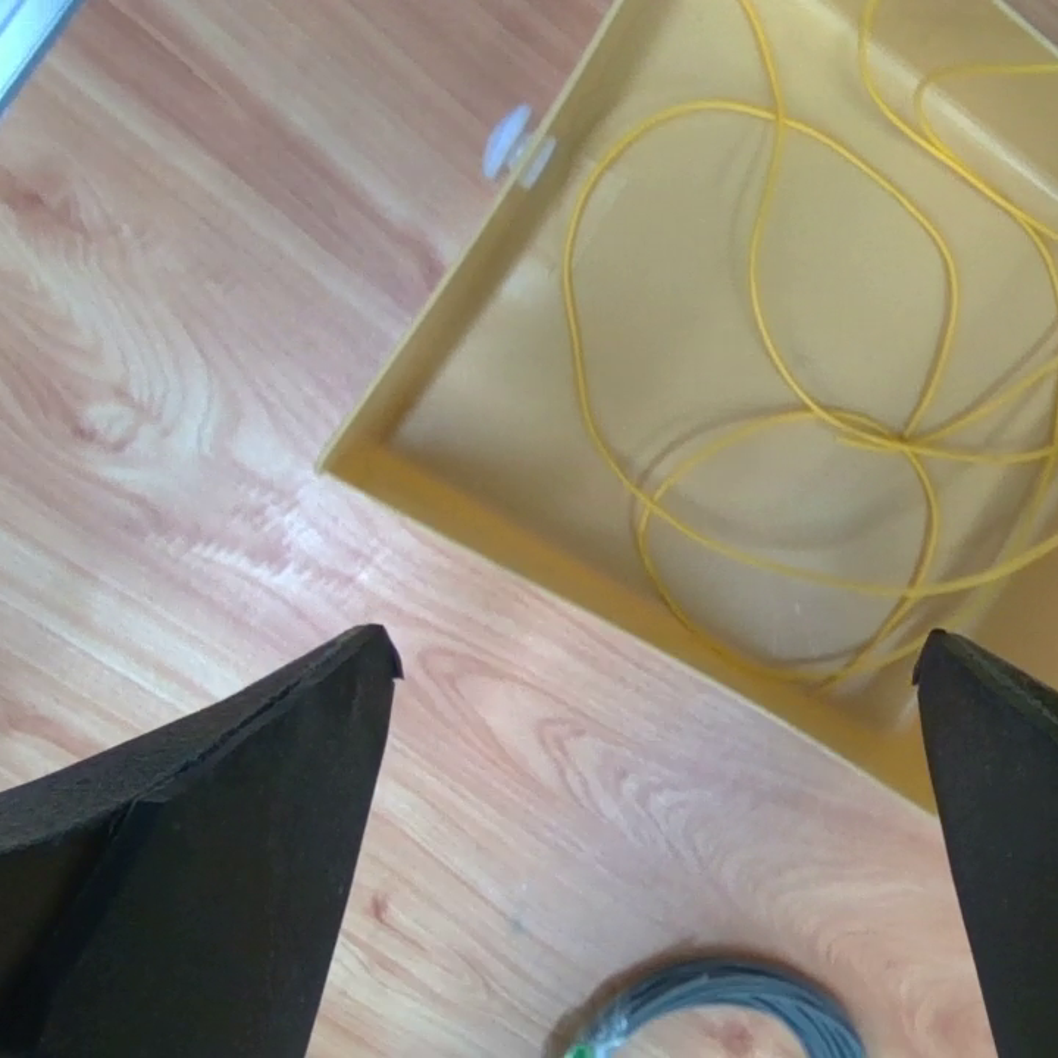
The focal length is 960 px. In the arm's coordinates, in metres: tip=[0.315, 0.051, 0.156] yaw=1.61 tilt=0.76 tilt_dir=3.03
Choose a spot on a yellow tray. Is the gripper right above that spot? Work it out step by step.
Yellow tray: pixel (460, 445)
Going straight down, the gripper lands at: (588, 541)
Error right in the image ≈ -0.039 m
Error up in the image ≈ 0.029 m
Image right, in the arm's axes = (cos(yaw), sin(yaw)) = (cos(1.61), sin(1.61)) = (-0.039, 0.999)
Image up, in the arm's axes = (-sin(yaw), cos(yaw)) = (-0.999, -0.039)
Move = error right × image right + error up × image up = -0.039 × (-0.039, 0.999) + 0.029 × (-0.999, -0.039) = (-0.027, -0.040) m
Target = tip + move = (0.315, 0.051) + (-0.027, -0.040) = (0.288, 0.011) m
Length of the move = √((-0.027)² + (-0.040)²) = 0.048 m
Lined up (within 0.02 m)? 0.048 ≥ 0.02, so no
